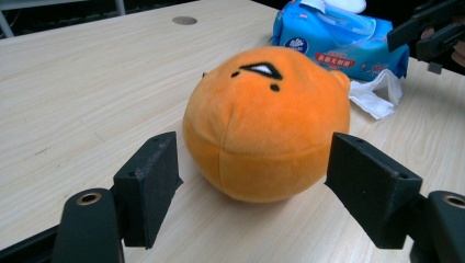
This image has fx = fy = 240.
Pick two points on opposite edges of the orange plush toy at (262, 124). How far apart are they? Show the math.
Real span ≈ 10.9 cm
Edge pixels: (228, 194), (299, 53)
Span in the image = sqrt((299 - 228)^2 + (194 - 53)^2) = 158 px
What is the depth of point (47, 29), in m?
1.745
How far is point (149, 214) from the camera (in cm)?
7.1
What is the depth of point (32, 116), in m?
0.241
